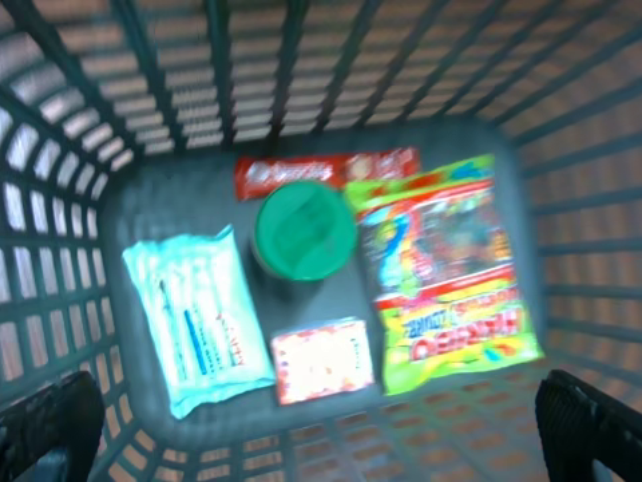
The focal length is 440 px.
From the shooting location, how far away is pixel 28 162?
23.1 cm

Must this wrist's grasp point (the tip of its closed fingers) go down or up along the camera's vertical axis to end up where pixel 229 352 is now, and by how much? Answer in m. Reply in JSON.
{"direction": "down", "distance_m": 0.048}

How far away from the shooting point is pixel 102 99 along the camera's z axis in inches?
9.56

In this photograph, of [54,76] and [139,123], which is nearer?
[54,76]

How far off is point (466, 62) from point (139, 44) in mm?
199

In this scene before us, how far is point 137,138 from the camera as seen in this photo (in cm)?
30.1

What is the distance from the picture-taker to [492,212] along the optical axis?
0.37 m

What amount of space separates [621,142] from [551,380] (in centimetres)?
28.3

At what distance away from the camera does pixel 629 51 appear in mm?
274

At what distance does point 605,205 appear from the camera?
31.9cm

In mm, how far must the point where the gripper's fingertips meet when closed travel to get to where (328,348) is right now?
244

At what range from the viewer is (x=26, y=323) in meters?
0.22

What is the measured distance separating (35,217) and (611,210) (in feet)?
1.25

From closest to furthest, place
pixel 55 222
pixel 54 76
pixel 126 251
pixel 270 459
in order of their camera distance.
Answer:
1. pixel 54 76
2. pixel 55 222
3. pixel 270 459
4. pixel 126 251

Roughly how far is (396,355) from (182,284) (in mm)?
174

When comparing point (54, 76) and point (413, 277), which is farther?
point (413, 277)

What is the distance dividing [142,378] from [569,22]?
0.37m

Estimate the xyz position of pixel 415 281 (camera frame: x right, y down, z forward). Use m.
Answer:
(0.075, 0.033, 0.346)

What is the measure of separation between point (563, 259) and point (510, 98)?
0.14m

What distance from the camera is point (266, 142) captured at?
1.150ft

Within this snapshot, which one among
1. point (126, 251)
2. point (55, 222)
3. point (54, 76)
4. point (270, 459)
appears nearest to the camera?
point (54, 76)

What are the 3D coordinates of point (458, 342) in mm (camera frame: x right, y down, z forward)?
(112, 82, 352)

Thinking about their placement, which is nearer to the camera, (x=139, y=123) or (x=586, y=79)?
(x=139, y=123)

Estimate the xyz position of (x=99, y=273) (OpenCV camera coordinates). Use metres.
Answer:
(-0.159, 0.024, 0.312)

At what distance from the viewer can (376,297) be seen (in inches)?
13.66

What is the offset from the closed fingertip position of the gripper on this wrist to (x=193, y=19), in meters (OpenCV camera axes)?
(-0.057, -0.133, 0.099)

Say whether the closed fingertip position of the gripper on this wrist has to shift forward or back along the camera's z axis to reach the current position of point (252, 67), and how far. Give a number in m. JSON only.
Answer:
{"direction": "forward", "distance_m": 0.148}
